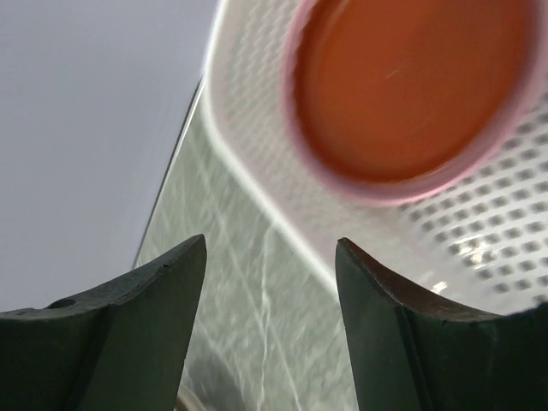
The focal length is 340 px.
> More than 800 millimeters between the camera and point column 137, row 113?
nope
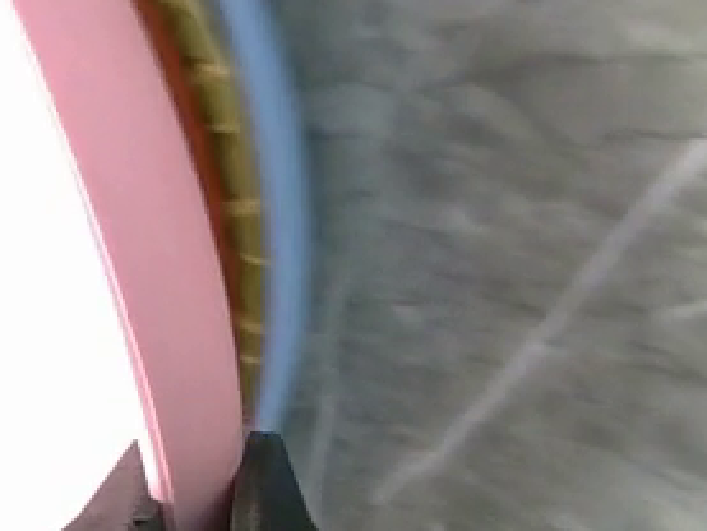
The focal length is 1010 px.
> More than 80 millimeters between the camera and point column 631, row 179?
yep
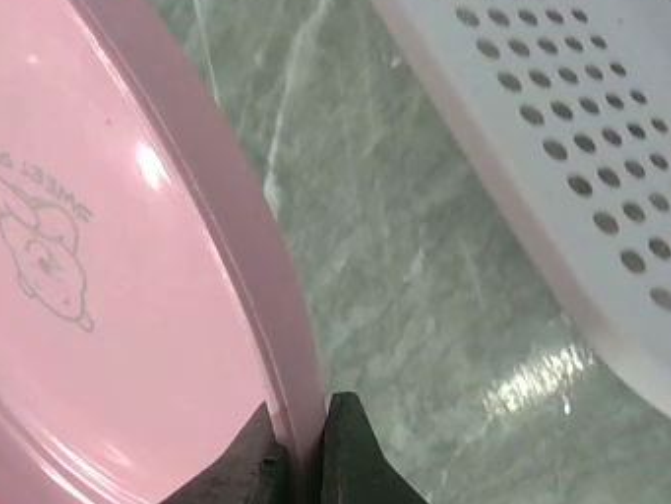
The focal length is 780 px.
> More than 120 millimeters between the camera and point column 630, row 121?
yep
